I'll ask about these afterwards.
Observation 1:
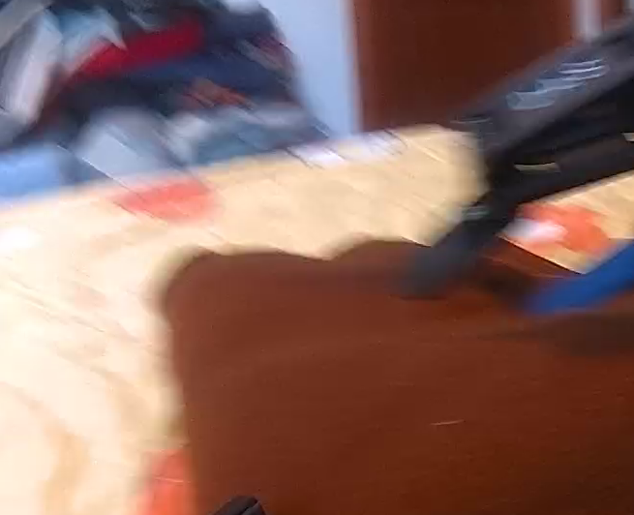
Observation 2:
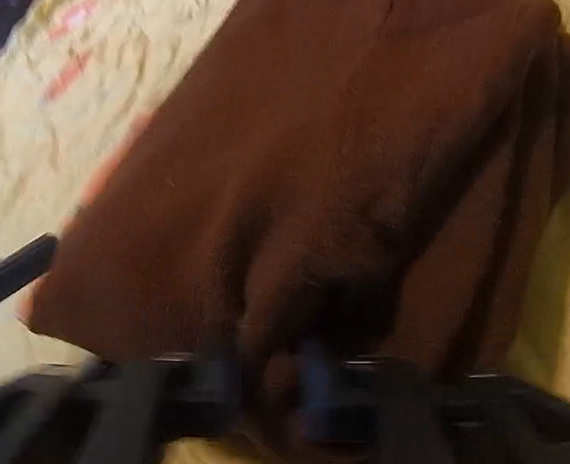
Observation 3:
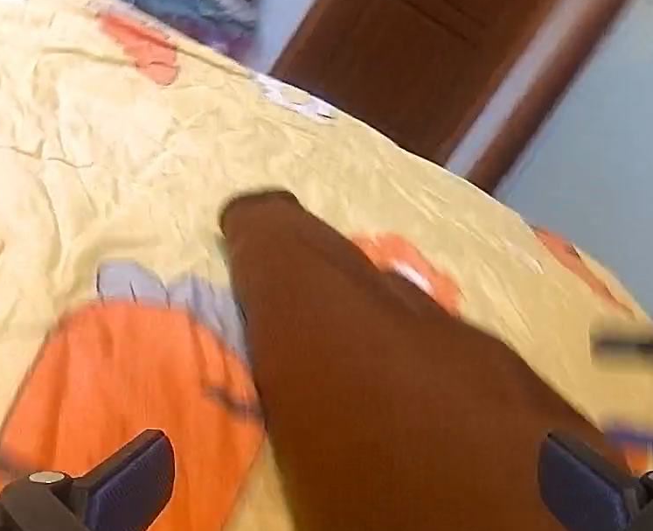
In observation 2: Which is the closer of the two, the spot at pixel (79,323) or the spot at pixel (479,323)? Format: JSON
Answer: {"value": "spot at pixel (479,323)"}
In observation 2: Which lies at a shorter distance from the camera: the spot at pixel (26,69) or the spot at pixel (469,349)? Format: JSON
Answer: {"value": "spot at pixel (469,349)"}
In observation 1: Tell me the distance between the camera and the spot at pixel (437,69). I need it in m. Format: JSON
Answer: {"value_m": 2.59}
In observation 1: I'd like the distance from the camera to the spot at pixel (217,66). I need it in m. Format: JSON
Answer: {"value_m": 2.09}
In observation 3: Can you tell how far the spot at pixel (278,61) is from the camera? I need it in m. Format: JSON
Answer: {"value_m": 2.53}
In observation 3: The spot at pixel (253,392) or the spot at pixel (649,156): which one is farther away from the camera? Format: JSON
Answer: {"value": "spot at pixel (649,156)"}
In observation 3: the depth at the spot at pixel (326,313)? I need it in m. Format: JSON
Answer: {"value_m": 0.31}
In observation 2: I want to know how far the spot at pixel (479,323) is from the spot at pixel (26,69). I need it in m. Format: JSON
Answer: {"value_m": 0.69}
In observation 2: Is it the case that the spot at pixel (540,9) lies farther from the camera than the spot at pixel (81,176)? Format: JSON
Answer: {"value": false}
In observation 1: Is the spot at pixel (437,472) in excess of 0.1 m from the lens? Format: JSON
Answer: {"value": true}
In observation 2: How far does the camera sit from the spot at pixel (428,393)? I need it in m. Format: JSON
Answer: {"value_m": 0.09}
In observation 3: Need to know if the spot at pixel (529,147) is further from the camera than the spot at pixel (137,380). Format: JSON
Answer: {"value": true}
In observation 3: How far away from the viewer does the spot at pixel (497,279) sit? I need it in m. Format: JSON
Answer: {"value_m": 0.60}
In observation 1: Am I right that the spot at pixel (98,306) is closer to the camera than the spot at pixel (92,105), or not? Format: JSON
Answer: {"value": true}
